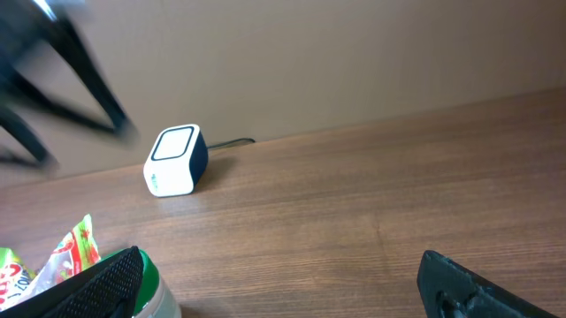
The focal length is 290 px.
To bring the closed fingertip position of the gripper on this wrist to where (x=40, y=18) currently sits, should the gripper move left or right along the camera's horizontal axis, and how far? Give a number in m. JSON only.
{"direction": "left", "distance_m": 0.118}

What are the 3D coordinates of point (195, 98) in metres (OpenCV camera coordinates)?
(-0.175, -0.124, 0.595)

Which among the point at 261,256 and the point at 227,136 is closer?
the point at 261,256

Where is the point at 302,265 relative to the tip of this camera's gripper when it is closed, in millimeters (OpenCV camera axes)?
(25, 82, 217)

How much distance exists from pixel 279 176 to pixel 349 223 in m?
0.170

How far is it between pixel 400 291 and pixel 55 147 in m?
0.781

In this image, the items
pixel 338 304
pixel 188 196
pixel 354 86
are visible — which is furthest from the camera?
pixel 354 86

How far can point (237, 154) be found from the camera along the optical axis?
23.72 inches

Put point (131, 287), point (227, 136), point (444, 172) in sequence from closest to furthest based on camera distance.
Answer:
point (131, 287)
point (444, 172)
point (227, 136)

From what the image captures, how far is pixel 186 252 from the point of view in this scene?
37.3 centimetres

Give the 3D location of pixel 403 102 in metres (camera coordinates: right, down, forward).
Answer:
(0.248, -0.111, 0.575)

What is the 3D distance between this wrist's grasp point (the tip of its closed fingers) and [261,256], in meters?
0.256

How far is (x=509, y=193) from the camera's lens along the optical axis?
0.336 m

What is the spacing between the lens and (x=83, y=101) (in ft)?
2.005

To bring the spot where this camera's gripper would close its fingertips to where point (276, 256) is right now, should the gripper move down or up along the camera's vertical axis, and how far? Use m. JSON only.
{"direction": "down", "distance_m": 0.079}

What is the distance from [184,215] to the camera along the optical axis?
44.8 cm

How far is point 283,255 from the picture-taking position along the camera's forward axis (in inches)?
13.01

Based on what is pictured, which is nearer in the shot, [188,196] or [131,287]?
[131,287]

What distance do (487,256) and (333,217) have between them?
162 mm

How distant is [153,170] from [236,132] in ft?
0.648

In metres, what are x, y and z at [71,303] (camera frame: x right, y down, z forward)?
(-0.047, 0.033, 0.064)

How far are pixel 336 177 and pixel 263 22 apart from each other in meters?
0.307

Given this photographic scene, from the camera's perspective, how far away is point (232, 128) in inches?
24.58

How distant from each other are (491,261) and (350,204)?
6.31 inches

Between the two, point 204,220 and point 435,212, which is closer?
point 435,212

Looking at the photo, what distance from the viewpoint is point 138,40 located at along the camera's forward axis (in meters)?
0.545

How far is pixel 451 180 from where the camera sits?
0.378 m
